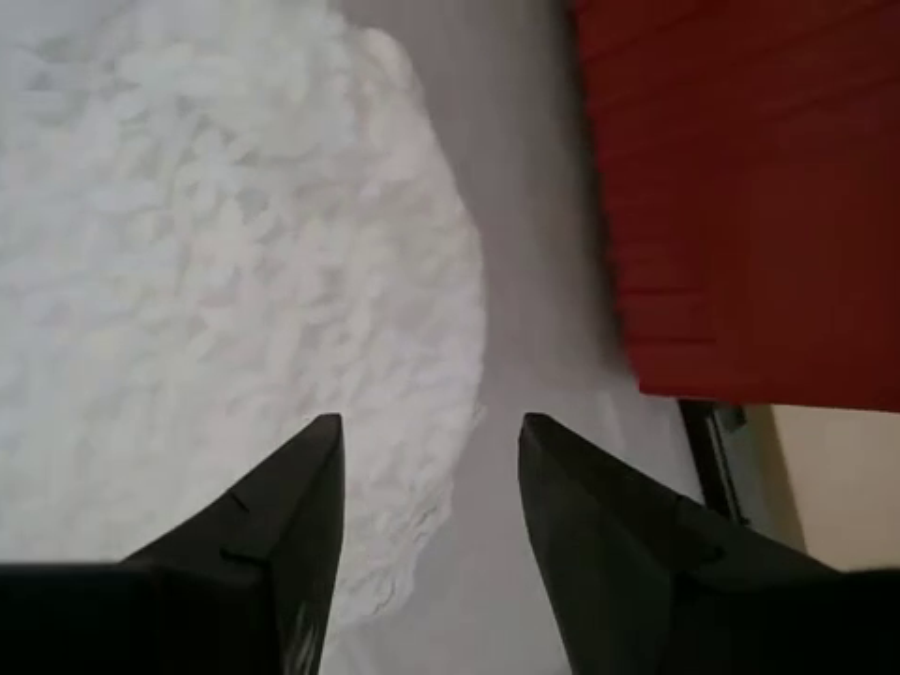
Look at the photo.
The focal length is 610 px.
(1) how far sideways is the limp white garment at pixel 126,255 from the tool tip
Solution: left by 11 cm
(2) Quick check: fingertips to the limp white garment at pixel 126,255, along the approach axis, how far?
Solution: approx. 15 cm
